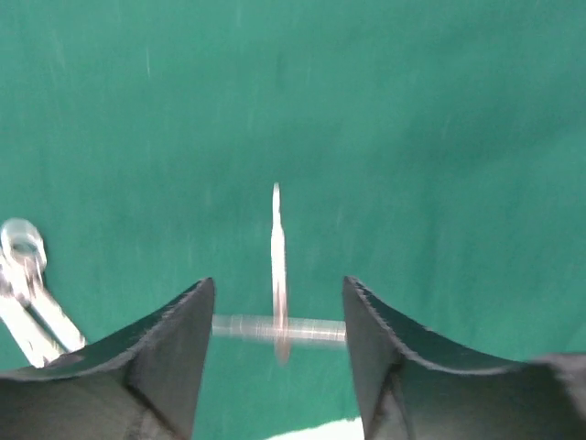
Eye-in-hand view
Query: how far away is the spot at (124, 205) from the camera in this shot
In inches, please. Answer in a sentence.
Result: The spot at (124, 205) sits 9.5 inches from the camera.
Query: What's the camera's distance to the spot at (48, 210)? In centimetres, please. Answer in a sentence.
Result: From the viewpoint of this photo, the spot at (48, 210) is 24.1 centimetres away.
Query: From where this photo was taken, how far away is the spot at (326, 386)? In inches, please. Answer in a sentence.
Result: From where the picture was taken, the spot at (326, 386) is about 11.5 inches away.
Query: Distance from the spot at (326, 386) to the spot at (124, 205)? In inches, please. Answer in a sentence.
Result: The distance of the spot at (124, 205) from the spot at (326, 386) is about 8.2 inches.
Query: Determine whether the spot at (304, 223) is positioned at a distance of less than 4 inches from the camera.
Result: no
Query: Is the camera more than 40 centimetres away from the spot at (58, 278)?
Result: no
